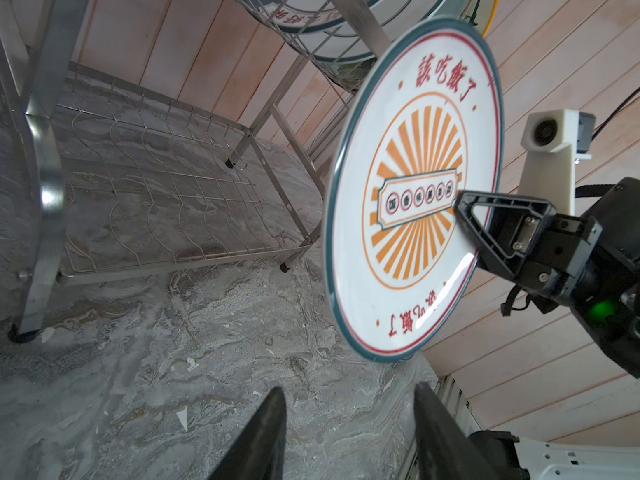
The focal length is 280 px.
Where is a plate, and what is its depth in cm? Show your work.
Location: (422, 137)
Opposite edges: (363, 355), (459, 21)
Size in pixels = sqrt((459 - 363)**2 + (355 - 21)**2) = 348 px
True size ~ 17.4 cm
Depth = focal length * true size / size in pixels = 280 * 17.4 / 348 = 14.0 cm
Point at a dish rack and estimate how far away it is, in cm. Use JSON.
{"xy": [125, 161], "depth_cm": 37.1}
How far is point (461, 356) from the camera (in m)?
0.71
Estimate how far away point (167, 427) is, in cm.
25.0
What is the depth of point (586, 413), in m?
0.60
